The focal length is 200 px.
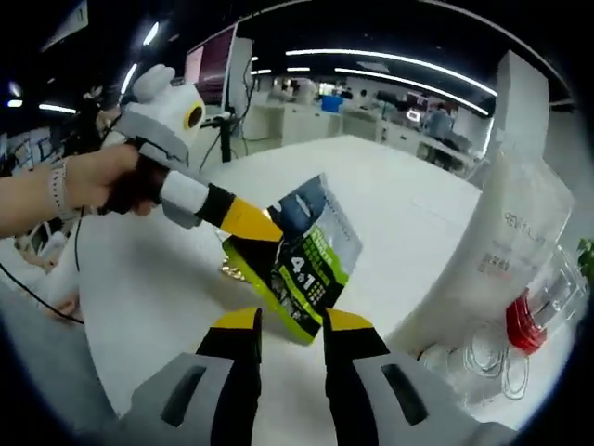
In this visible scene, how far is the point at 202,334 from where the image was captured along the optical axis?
0.492ft

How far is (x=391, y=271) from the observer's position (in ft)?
0.740

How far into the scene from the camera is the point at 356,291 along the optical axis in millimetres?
202

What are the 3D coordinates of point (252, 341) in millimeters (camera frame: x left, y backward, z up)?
(18, -75, -52)

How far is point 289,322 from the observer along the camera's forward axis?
153 mm

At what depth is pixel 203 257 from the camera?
0.748 ft

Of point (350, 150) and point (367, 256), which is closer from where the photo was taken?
point (367, 256)

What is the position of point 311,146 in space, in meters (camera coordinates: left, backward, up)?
(-0.064, -0.673, 0.282)

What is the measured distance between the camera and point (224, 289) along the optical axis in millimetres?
195

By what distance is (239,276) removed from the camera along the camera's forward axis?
21.0cm

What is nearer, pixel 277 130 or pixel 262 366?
pixel 262 366

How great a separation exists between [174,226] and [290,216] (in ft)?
0.704

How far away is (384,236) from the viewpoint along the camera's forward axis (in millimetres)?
283

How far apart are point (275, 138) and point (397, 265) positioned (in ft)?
12.118

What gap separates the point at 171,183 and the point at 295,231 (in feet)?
0.345

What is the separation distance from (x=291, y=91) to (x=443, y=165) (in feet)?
11.089

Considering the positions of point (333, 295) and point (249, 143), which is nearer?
point (333, 295)

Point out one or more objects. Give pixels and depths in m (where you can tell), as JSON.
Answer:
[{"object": "white table", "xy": [409, 204], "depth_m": 0.376}, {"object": "white pack", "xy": [506, 232]}, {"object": "clear organiser", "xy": [533, 287]}]
